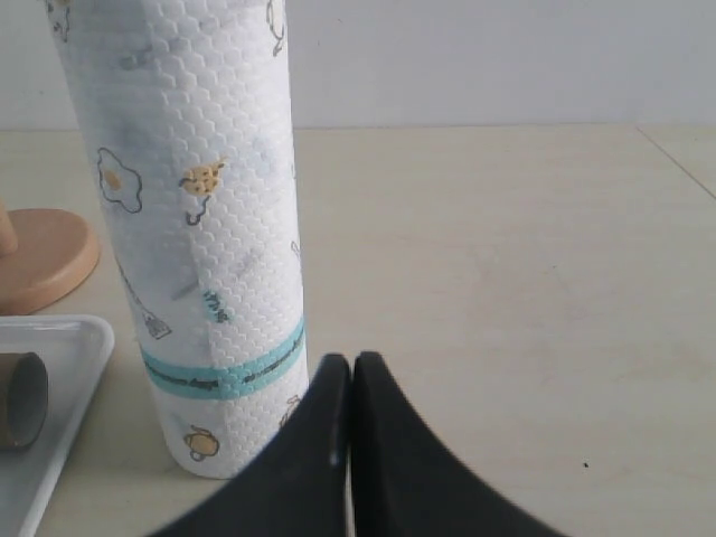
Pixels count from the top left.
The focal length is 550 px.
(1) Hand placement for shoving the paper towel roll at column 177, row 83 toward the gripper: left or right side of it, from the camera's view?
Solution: left
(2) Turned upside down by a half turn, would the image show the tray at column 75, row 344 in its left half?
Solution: no
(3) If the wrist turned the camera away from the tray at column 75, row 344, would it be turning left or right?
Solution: right
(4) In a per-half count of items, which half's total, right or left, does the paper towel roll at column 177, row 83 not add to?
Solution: right
